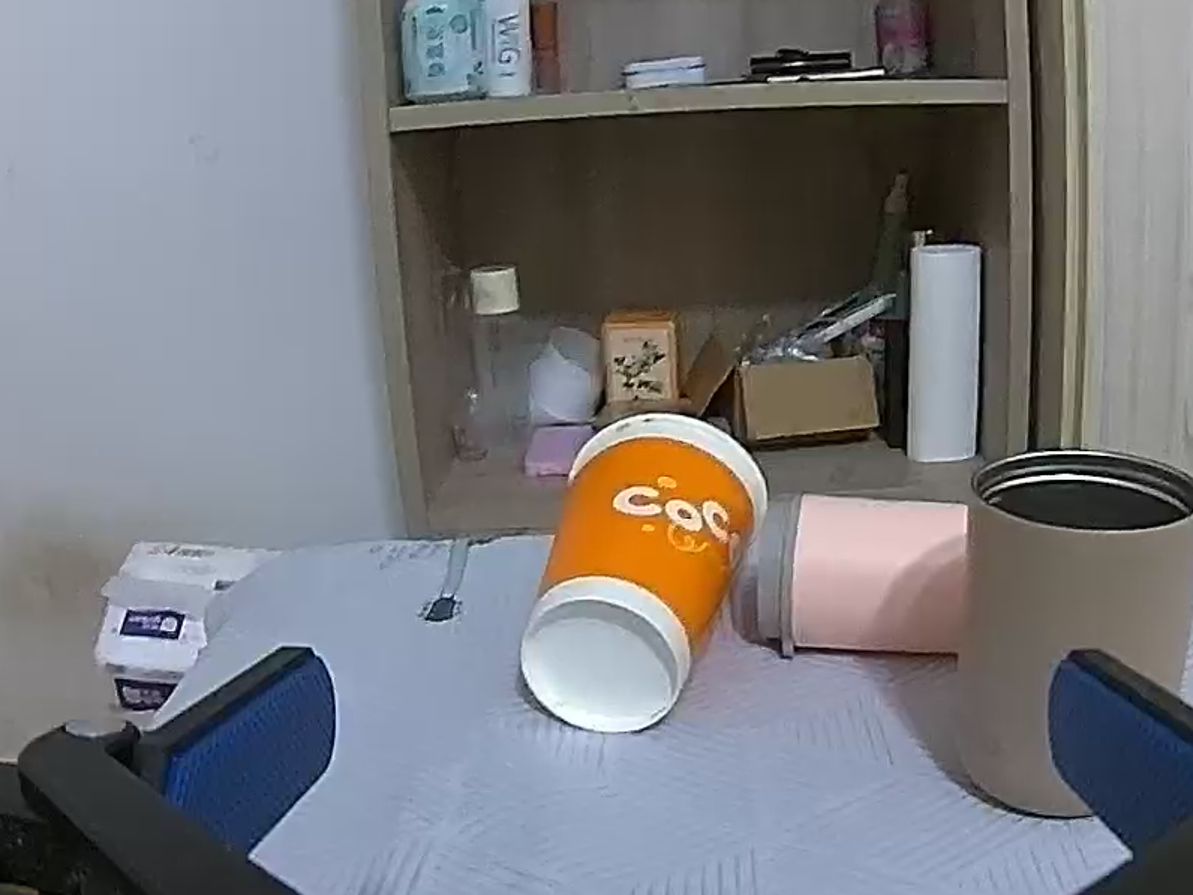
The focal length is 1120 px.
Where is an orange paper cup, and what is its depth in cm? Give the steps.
Position in the image: (661, 490)
Edge pixels: (555, 536), (718, 609)
Apparent size = √((718 - 555)² + (609 - 536)²) = 179 px
Physical size ≈ 7.0 cm
Distance = focal length × physical size / apparent size = 1120 × 7.0 / 179 = 43.8 cm
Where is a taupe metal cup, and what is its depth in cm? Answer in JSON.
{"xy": [1078, 544], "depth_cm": 30.9}
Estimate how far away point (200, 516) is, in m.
1.272
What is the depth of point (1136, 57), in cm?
74.4
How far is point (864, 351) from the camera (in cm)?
101.9
